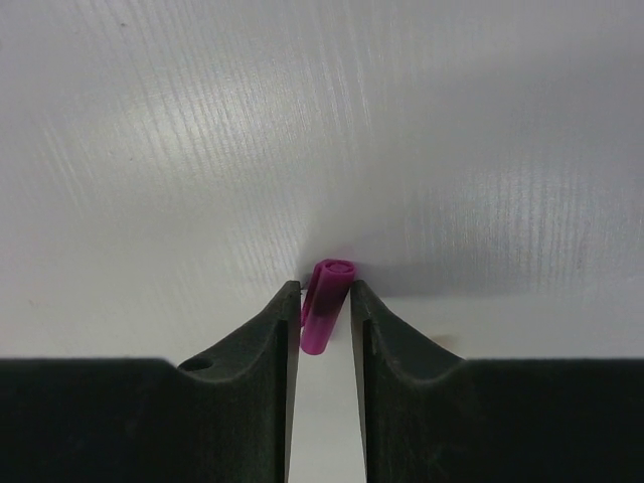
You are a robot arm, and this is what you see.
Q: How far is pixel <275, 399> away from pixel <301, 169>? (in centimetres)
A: 7.6 centimeters
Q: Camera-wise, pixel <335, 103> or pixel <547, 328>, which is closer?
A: pixel <335, 103>
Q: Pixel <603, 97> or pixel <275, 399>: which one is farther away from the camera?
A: pixel <603, 97>
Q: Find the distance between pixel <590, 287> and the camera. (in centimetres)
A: 13.2 centimeters
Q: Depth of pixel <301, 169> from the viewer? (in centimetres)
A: 12.9 centimeters
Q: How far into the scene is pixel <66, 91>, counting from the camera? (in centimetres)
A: 12.9 centimeters
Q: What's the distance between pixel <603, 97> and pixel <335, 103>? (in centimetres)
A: 7.4 centimeters
